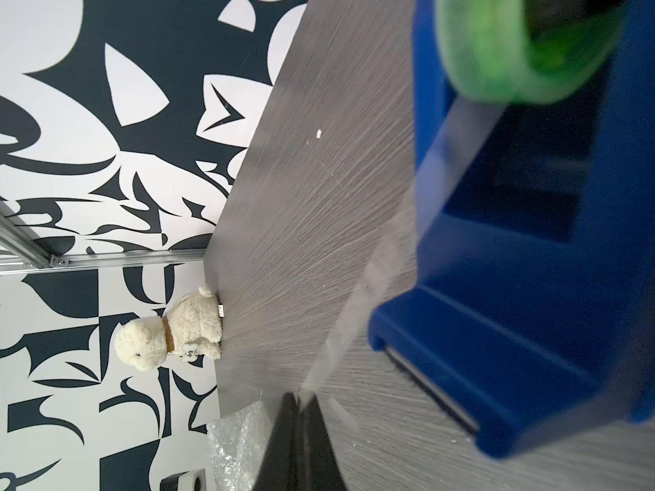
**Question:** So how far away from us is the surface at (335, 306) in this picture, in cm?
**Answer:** I'd estimate 23.4 cm.

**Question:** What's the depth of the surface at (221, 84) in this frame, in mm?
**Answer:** Estimated at 340 mm.

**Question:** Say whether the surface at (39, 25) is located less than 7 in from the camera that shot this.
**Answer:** No.

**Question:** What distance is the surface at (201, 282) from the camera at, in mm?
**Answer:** Its depth is about 862 mm.

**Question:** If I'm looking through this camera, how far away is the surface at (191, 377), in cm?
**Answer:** Looks like 78.5 cm.

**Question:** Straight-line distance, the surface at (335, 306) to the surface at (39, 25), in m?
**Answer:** Roughly 0.369 m in a straight line.

